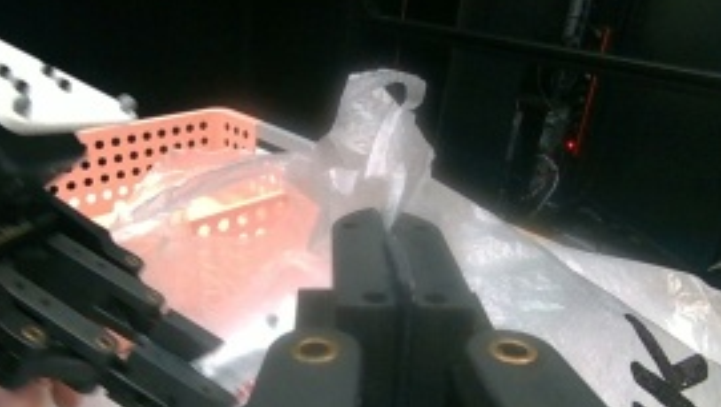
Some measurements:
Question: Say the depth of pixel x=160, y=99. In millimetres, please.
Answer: In this image, the depth of pixel x=160, y=99 is roughly 1316 millimetres.

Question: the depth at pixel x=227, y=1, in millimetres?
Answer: Pixel x=227, y=1 has a depth from the camera of 1393 millimetres.

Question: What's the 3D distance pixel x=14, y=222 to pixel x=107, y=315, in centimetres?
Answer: Pixel x=107, y=315 lies at a distance from pixel x=14, y=222 of about 4.8 centimetres.

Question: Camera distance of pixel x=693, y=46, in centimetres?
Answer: Pixel x=693, y=46 appears at a camera distance of 171.0 centimetres.

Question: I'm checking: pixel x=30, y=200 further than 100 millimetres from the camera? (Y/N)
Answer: Y

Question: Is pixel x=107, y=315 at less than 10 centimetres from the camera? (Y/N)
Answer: N

